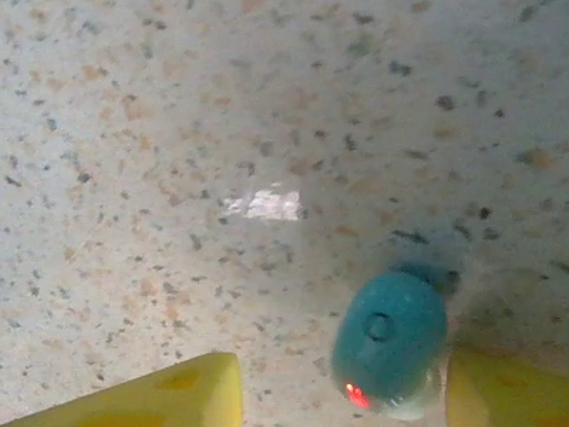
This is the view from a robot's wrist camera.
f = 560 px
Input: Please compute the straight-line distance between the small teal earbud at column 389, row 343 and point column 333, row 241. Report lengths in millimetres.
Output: about 19 mm
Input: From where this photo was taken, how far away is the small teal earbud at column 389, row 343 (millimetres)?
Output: about 82 mm
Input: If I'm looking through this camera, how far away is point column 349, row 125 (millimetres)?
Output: about 81 mm
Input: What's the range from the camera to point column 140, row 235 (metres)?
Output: about 0.113 m
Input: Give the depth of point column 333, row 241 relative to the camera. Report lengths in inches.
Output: about 3.7 in
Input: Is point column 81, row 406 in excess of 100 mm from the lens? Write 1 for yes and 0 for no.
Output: 0
